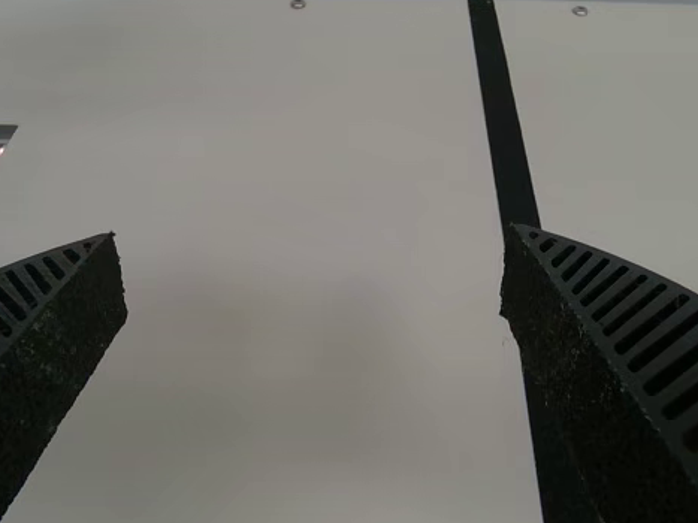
* **real distance the point at (604, 48) to the strip at pixel (507, 120):** 138mm
* **the strip at pixel (507, 120) camera depth:** 437mm
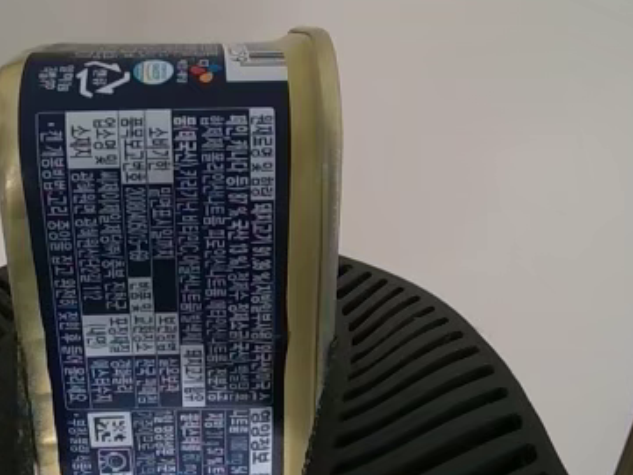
* **real distance the point at (111, 335) to the point at (372, 186):** 155mm
* **the point at (181, 9) camera depth:** 207mm
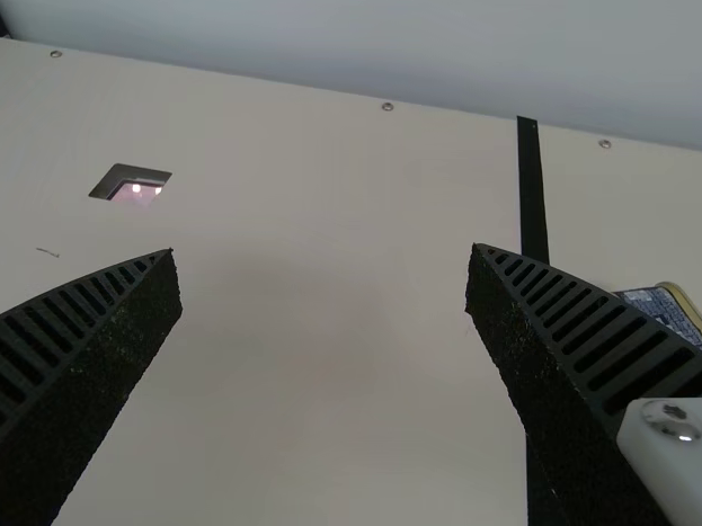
* **real distance the point at (61, 55) to the can at pixel (665, 311):** 741mm
* **the can at pixel (665, 311) camera depth:** 368mm
